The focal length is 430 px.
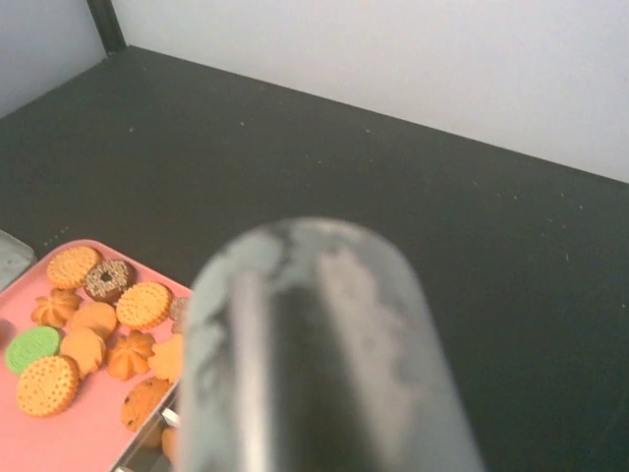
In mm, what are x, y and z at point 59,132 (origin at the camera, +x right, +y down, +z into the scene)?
(-353, -144, 587)

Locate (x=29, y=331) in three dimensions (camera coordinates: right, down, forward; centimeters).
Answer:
(-24.9, 8.4, 37.1)

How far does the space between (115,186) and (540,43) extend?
0.517m

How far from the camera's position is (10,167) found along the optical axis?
0.538m

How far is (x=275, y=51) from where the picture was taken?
2.128 ft

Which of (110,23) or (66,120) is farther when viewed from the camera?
(110,23)

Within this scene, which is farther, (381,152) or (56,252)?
(381,152)

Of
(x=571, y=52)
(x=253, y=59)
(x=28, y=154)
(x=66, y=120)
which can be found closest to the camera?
(x=571, y=52)

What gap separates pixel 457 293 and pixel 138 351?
291 mm

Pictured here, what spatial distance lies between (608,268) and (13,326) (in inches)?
22.53

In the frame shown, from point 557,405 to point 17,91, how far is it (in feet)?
2.770

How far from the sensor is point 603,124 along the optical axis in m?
0.495

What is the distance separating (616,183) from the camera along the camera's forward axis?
507 millimetres

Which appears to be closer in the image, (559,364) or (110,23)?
(559,364)

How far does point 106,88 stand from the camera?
0.664m

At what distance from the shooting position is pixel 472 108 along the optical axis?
1.843ft

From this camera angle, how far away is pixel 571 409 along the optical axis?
332 mm

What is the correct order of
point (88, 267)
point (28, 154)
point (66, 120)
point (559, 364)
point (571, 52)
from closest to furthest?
point (559, 364), point (88, 267), point (571, 52), point (28, 154), point (66, 120)

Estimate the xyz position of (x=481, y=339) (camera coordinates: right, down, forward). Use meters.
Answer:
(0.147, 0.092, 0.373)

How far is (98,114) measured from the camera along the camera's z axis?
24.26 inches

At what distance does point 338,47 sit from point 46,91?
0.512 meters

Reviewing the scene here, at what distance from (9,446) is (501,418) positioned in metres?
0.375

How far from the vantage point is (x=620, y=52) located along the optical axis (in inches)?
17.40
